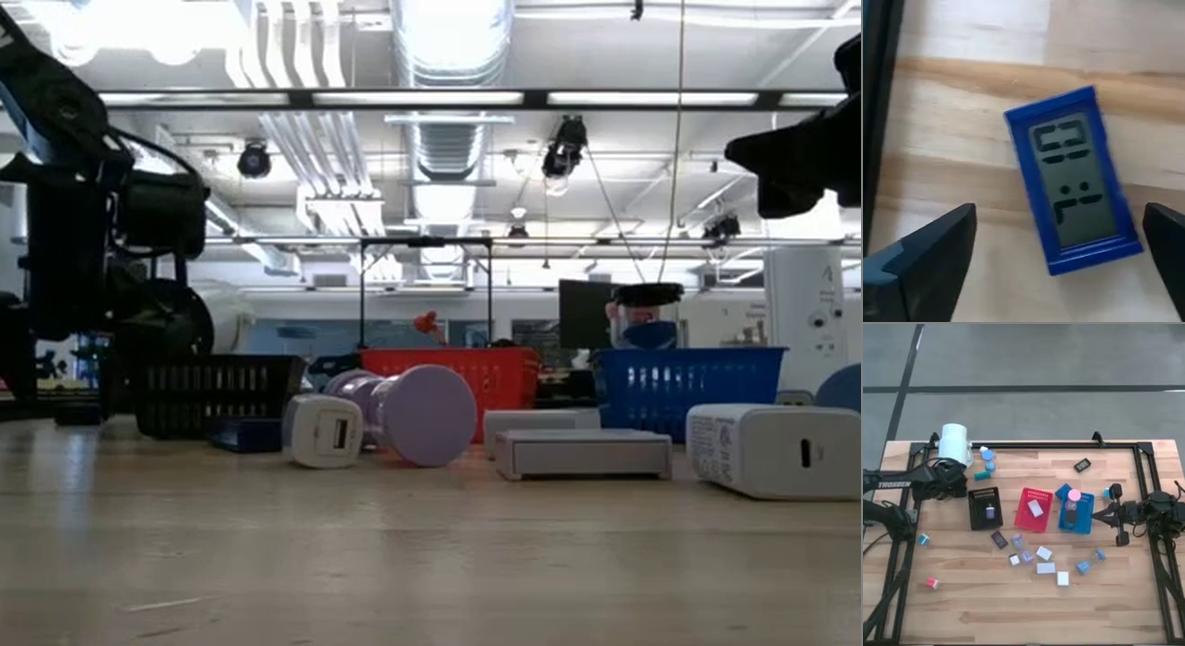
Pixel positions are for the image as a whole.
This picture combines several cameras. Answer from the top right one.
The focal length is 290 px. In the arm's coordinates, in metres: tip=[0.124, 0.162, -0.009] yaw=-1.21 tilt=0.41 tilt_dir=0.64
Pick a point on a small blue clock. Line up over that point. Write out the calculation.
Small blue clock: at (1073, 191)
Where the gripper would land: (1062, 214)
Offset right in the picture ≈ 0.004 m
Offset up in the picture ≈ 0.009 m
Picture right, in the arm's axes = (cos(yaw), sin(yaw)) = (cos(-1.21), sin(-1.21)) = (0.353, -0.936)
Picture up, in the arm's axes = (-sin(yaw), cos(yaw)) = (0.936, 0.353)
Move = offset right * picture right + offset up * picture up = 0.004 * (0.353, -0.936) + 0.009 * (0.936, 0.353) = (0.010, -0.001) m
New position = tip + move = (0.124, 0.162) + (0.010, -0.001) = (0.134, 0.161) m
Length of the move = sqrt(0.010^2 + (-0.001)^2) = 0.010 m
Lined up to begin with (within 0.02 m)? 0.010 < 0.02, so yes
